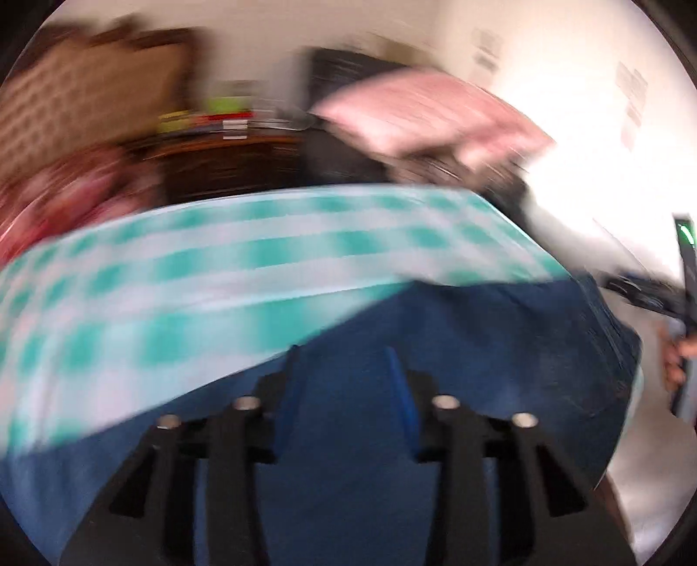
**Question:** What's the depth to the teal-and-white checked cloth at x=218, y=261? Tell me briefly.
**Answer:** From the lens, the teal-and-white checked cloth at x=218, y=261 is about 28.9 centimeters away.

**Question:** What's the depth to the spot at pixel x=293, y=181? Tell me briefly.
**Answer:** From the lens, the spot at pixel x=293, y=181 is about 101.4 centimeters away.

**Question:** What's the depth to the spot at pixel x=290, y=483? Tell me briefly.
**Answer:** From the lens, the spot at pixel x=290, y=483 is about 13.0 centimeters away.

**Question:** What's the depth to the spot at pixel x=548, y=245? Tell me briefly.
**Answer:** From the lens, the spot at pixel x=548, y=245 is about 90.0 centimeters away.

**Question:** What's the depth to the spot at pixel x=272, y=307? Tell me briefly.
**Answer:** From the lens, the spot at pixel x=272, y=307 is about 25.1 centimeters away.

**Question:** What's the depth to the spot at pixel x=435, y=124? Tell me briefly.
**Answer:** From the lens, the spot at pixel x=435, y=124 is about 63.0 centimeters away.

